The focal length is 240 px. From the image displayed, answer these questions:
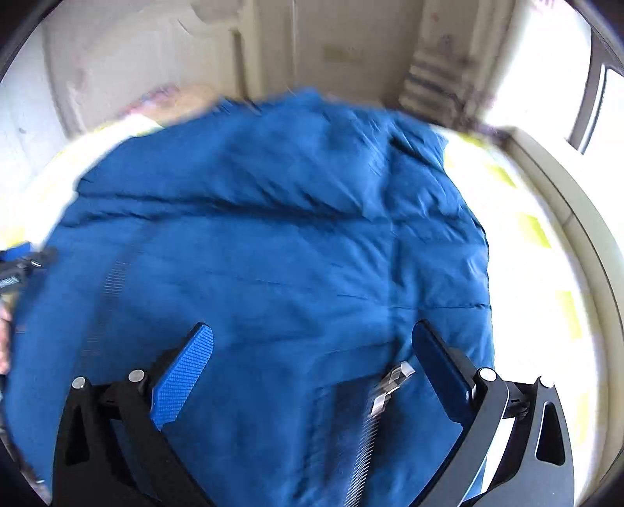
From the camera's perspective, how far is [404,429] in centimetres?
8.6

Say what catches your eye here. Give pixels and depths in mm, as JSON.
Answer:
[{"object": "curtain", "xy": [441, 82], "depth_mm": 505}]

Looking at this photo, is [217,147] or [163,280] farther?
[217,147]

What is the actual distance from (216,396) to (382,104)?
1.037 metres

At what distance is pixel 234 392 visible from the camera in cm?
10.4

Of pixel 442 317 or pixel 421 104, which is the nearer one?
pixel 442 317

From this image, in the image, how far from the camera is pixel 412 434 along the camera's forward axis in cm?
8.3

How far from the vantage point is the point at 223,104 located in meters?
0.350

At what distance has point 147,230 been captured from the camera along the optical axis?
0.170 metres

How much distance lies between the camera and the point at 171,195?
0.171m

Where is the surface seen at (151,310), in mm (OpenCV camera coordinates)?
(-103, 34, 127)

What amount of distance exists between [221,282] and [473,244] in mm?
177

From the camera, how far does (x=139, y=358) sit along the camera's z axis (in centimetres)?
10.7

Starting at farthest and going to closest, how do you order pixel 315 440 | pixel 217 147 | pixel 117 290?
pixel 217 147 > pixel 117 290 > pixel 315 440

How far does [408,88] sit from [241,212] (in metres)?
0.772

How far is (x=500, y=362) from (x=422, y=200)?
0.137m

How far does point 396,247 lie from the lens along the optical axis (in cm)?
15.3

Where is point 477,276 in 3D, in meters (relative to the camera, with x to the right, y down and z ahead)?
(0.110, 0.013, 0.134)
